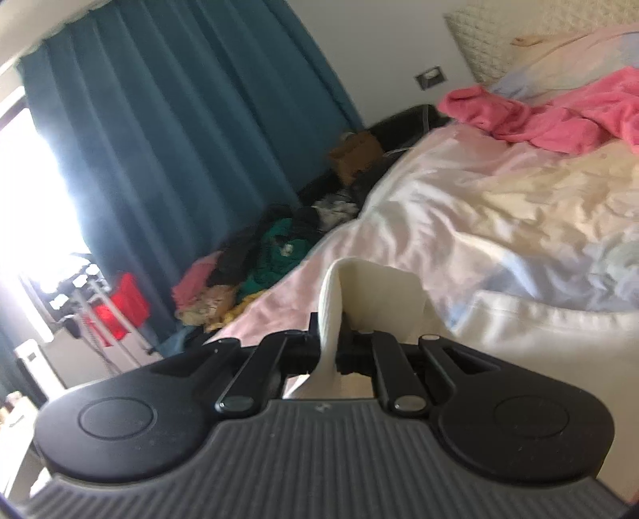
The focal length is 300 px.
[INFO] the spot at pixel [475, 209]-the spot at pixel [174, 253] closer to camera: The spot at pixel [475, 209].
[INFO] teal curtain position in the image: [180, 132]
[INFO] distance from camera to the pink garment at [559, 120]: 42 cm.
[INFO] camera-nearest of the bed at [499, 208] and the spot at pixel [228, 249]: The bed at [499, 208].
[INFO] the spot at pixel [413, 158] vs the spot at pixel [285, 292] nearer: The spot at pixel [285, 292].
